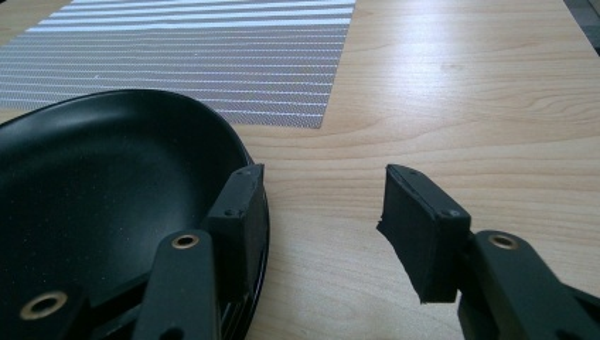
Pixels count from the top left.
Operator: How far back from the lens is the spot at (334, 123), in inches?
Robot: 8.6 inches
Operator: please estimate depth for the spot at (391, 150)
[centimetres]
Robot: 19.6 centimetres
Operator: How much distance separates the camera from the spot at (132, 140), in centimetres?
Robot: 21.3 centimetres
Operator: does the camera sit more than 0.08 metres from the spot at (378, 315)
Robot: Yes
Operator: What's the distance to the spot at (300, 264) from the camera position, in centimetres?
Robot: 15.7 centimetres
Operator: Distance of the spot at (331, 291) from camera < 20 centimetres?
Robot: Yes
